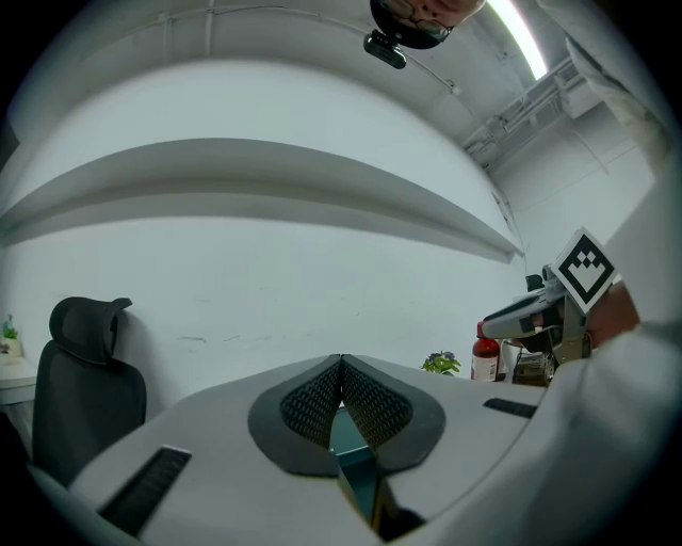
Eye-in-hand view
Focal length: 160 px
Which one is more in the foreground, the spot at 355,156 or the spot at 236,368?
Should be the spot at 236,368.

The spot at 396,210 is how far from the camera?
That's 70.1 centimeters.

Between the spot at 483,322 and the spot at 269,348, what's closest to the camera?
The spot at 483,322 is nearer.

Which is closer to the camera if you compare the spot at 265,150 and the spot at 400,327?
Pretty sure it's the spot at 265,150.

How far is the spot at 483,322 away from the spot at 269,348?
roughly 45.3 centimeters

